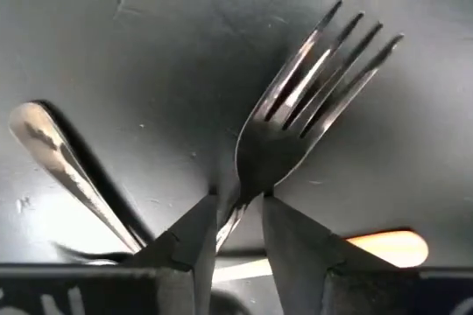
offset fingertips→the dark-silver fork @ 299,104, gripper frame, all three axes right: 0.6in / up: 1.6in / back: 0.4in
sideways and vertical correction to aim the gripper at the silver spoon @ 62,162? left: 2.7in / up: 0.7in
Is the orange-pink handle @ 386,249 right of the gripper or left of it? right
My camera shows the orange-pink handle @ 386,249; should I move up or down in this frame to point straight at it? down
